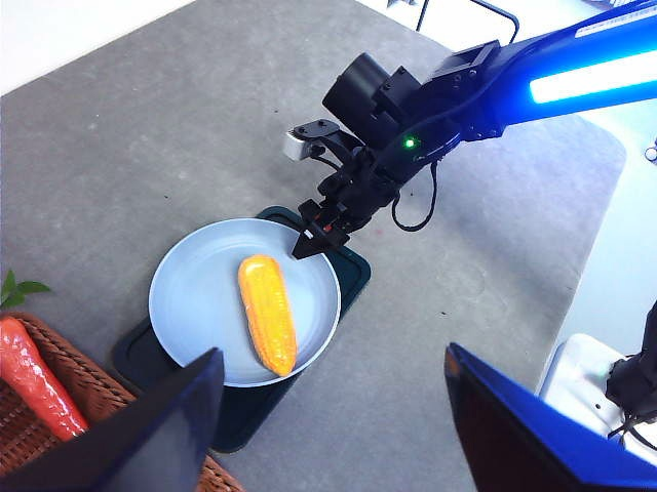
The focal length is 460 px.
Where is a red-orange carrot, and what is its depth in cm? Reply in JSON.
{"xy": [36, 370], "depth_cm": 39.5}
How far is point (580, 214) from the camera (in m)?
0.709
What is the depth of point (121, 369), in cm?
46.5
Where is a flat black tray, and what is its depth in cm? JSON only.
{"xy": [354, 271], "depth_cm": 58.1}
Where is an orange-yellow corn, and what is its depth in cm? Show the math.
Pixel: (268, 313)
Endpoints: (255, 256), (283, 375)
Apparent size = sqrt((283 - 255)**2 + (375 - 256)**2) = 122 px
Real size ~ 13.5 cm
Distance from the camera = focal length * real size / apparent size = 460 * 13.5 / 122 = 50.9 cm
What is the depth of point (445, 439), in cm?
48.2
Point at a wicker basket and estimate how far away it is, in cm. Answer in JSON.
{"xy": [31, 432], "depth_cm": 41.2}
